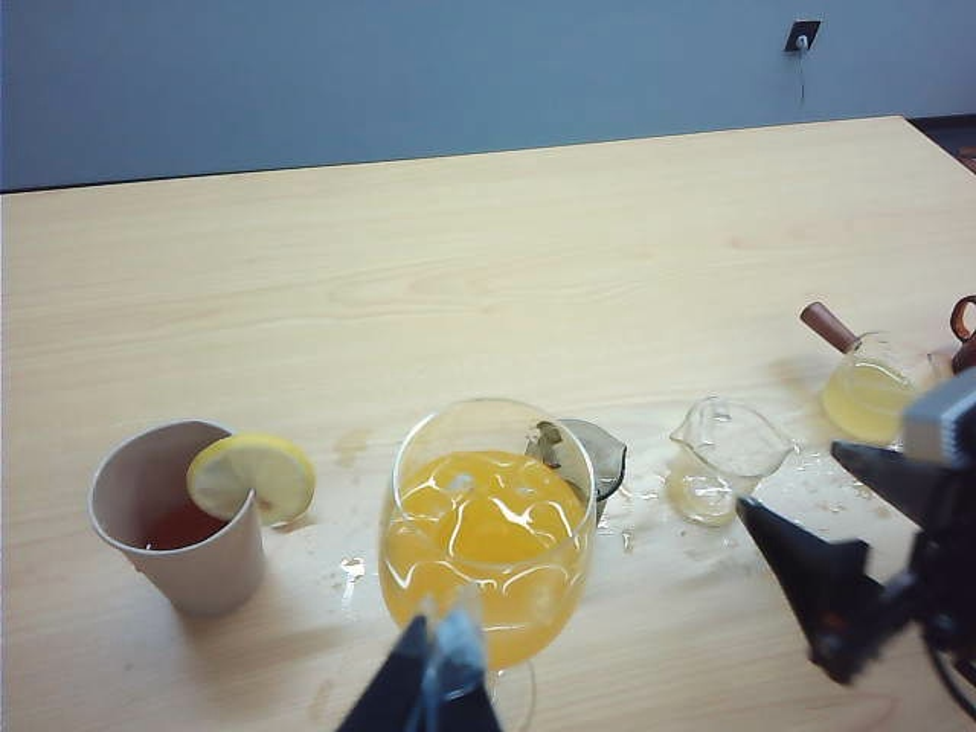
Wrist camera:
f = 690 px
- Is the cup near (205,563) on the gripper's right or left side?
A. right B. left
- B
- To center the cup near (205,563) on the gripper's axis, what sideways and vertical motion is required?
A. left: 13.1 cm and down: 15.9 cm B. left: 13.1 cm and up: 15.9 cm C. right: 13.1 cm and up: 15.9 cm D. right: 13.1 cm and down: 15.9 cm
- A
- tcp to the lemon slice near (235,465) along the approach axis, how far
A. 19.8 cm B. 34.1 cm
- A
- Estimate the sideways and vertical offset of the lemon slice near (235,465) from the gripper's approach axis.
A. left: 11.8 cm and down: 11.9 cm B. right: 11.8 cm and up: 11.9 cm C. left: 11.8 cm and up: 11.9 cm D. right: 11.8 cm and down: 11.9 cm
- A
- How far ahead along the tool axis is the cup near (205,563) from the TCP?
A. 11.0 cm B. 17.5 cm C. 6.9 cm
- B
